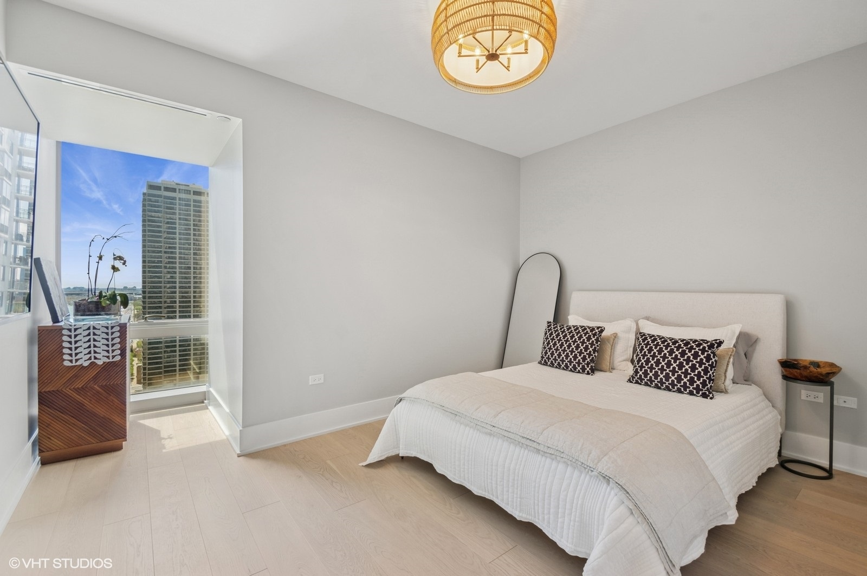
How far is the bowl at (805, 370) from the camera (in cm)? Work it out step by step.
Edges: (779, 364), (841, 369)
Real size ≈ 41.0 cm
Size in the image = sqrt((841 - 779)^2 + (369 - 364)^2) = 62 px
Focal length ≈ 360 px
Distance from the camera = focal length * real size / size in the image = 360 * 41.0 / 62 = 238.1 cm
